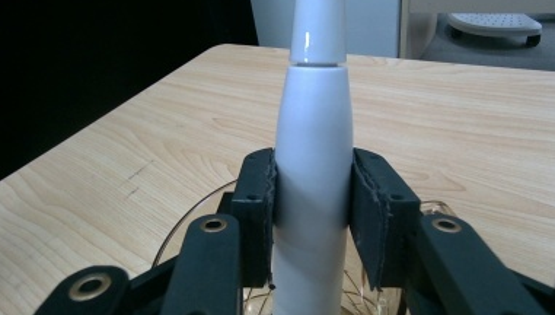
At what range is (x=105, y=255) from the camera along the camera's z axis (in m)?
0.238

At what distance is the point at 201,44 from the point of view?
4.654ft

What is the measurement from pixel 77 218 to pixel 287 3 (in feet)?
4.193

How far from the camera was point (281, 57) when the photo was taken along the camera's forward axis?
1.470 feet

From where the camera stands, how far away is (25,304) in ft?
0.720

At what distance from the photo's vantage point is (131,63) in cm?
117.5

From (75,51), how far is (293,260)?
118.2cm

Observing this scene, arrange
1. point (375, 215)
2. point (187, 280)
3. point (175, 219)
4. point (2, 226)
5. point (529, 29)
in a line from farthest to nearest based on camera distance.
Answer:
point (529, 29) > point (2, 226) > point (175, 219) > point (375, 215) > point (187, 280)

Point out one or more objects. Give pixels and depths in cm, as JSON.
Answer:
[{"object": "toothbrush", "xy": [312, 161], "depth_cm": 8.8}]

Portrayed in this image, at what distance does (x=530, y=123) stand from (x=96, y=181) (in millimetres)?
394

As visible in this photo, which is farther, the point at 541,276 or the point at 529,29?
the point at 529,29

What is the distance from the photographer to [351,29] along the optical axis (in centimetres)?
133.0

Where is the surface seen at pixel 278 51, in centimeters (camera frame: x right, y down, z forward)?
(0.3, -15.6, 46.6)

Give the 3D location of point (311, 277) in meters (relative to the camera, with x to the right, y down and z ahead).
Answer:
(0.010, 0.035, 0.093)

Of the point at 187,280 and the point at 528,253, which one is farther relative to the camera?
the point at 528,253

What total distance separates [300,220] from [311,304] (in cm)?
2.6

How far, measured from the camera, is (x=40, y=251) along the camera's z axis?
255mm

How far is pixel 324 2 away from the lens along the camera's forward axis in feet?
0.276
